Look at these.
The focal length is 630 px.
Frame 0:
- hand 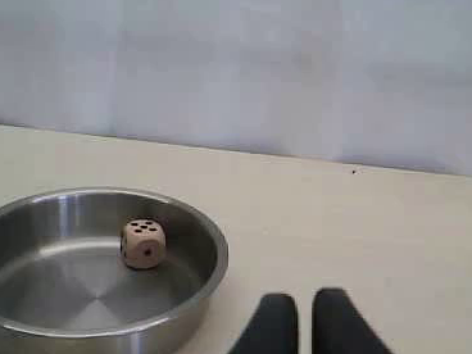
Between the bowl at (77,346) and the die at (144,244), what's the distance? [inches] 5.1 inches
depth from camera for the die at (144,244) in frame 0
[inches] 19.0 inches
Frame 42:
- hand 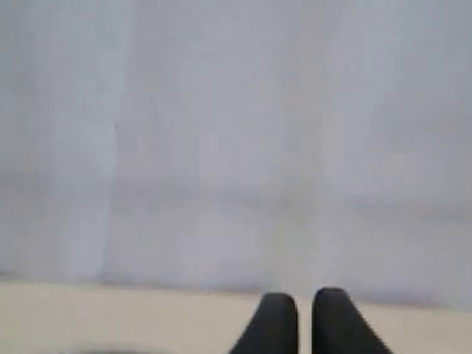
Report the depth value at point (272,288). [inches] 28.7 inches
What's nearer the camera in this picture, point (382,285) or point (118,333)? Point (118,333)
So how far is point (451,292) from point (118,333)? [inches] 14.9 inches
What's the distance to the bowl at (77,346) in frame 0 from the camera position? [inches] 14.2 inches
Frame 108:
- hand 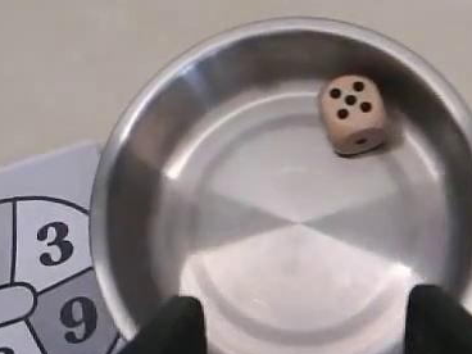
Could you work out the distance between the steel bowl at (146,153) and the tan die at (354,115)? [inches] 4.0 inches
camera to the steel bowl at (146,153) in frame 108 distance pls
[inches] 12.4 inches
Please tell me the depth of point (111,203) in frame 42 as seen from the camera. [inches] 27.4 inches
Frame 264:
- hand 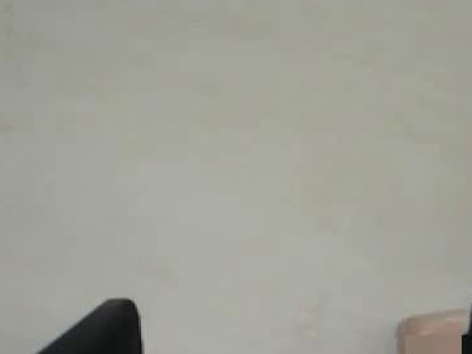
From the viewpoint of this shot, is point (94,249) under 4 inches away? No
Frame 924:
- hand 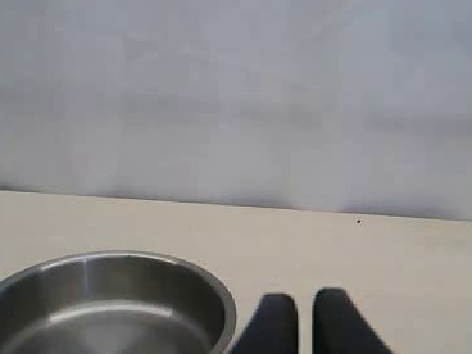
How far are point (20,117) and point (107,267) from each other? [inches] 9.7 inches
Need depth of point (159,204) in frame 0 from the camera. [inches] 19.8 inches
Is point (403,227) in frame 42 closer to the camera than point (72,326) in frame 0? No
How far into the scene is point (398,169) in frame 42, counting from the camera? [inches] 26.3 inches
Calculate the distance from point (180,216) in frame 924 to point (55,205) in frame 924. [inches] 5.3 inches
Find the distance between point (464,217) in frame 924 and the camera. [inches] 28.1 inches
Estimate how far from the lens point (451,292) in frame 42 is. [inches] 28.4 inches
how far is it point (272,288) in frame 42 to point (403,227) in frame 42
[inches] 6.5 inches
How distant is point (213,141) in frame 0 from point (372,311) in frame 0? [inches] 11.9 inches
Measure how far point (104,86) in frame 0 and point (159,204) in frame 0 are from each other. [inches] 9.0 inches
